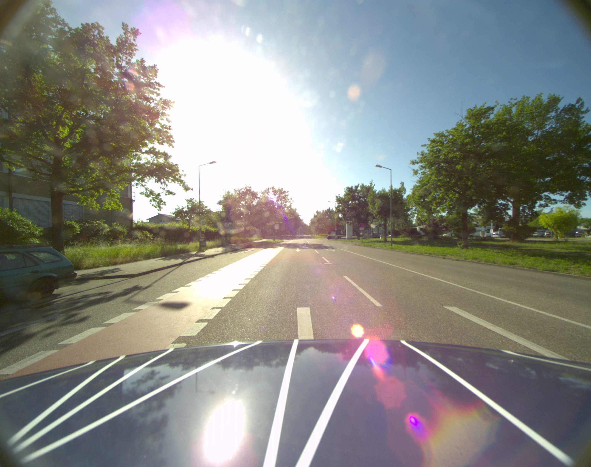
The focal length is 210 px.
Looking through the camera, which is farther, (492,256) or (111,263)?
(492,256)

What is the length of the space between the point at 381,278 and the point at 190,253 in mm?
16221

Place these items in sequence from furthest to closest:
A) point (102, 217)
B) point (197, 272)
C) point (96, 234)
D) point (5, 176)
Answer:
1. point (102, 217)
2. point (96, 234)
3. point (5, 176)
4. point (197, 272)

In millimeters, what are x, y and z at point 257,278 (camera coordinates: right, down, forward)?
(-1506, 1633, 7967)

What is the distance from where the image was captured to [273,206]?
127 ft

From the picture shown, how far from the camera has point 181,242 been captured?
2513cm

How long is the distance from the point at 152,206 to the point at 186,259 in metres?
5.29

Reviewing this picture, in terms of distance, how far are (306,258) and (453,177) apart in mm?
10698

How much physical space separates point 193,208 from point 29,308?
703 inches

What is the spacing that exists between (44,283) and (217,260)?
8.62 metres

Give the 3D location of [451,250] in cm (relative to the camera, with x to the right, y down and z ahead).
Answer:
(1184, 114, 1585)

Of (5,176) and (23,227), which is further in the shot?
(5,176)

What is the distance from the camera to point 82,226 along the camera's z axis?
16646mm

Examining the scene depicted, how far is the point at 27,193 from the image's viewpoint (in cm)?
1555

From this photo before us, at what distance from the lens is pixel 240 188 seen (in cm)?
4660

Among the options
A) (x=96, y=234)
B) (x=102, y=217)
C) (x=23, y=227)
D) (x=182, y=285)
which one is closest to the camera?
(x=182, y=285)

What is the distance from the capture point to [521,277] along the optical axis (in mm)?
8284

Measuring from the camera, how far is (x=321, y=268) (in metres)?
9.63

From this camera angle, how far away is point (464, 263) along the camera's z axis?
1186cm

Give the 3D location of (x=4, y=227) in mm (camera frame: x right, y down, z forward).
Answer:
(-14195, -398, 10087)

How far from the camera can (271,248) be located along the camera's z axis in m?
23.2

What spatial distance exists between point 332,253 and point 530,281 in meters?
11.2

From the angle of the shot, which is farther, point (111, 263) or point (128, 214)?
point (128, 214)
